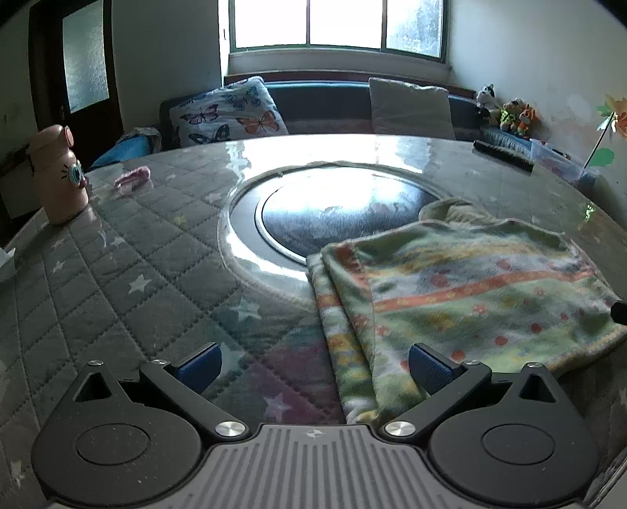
Prompt: how far away is the spot at pixel 209,73 from the camera in this shot
(A) 1.5 meters
(B) 2.8 meters
(C) 9.6 meters
(D) 5.1 meters
Response: (A)

Prompt: What is the distance between the camera and the spot at pixel 539,128?
(A) 1.4 meters
(B) 1.0 meters
Response: (A)

Prompt: Find the depth of the spot at pixel 473,121.
(A) 1.0 meters
(B) 1.7 meters
(C) 5.6 meters
(D) 3.1 meters
Response: (B)

Prompt: Measure the straight-line distance from the spot at pixel 156,186 to the spot at pixel 224,87.
(A) 1.5 meters
(B) 0.5 meters
(C) 0.9 meters
Response: (A)

